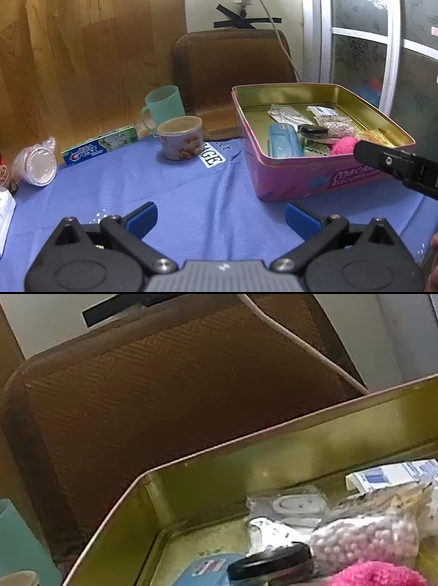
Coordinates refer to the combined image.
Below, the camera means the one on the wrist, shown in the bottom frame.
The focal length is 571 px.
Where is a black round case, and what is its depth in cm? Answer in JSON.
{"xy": [271, 571], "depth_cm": 28.4}
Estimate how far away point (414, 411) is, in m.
0.438
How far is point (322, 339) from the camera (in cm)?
56.5
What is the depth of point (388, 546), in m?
0.261
